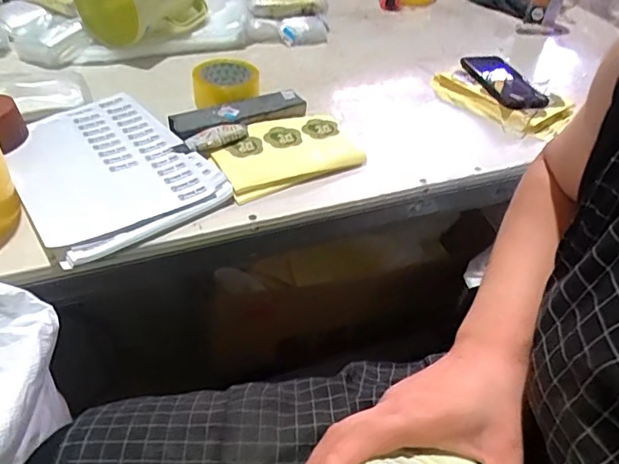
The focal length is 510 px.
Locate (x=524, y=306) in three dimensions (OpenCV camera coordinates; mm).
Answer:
(160, 55, 384)

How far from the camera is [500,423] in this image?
336mm

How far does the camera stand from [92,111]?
0.747 m

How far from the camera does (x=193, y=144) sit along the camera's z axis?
0.686 meters

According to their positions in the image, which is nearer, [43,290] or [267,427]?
[267,427]

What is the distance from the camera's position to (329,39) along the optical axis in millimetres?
993

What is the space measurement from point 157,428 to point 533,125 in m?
0.694

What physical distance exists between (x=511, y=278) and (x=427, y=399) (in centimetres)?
13.0

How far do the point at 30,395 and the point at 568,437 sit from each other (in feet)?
1.242

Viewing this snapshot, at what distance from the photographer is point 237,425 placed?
412mm

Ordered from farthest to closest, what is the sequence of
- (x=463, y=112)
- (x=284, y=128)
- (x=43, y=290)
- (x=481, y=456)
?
(x=463, y=112) → (x=284, y=128) → (x=43, y=290) → (x=481, y=456)

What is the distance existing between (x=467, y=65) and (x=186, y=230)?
58.5 centimetres

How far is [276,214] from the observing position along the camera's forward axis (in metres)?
0.627

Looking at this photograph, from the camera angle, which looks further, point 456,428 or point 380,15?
point 380,15

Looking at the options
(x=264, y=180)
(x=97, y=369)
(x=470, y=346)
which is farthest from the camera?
(x=97, y=369)

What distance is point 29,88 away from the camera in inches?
29.33

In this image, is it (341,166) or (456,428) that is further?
(341,166)

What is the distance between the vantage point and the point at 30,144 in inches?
26.04

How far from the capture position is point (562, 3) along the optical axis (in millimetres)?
1099

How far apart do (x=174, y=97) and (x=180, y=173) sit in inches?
15.40

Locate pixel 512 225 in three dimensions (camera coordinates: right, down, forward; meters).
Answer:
(0.177, -0.006, 0.453)

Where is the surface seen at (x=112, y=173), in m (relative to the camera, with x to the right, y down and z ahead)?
(-0.254, -0.076, 0.656)

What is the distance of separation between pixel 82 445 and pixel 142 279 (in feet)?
0.833
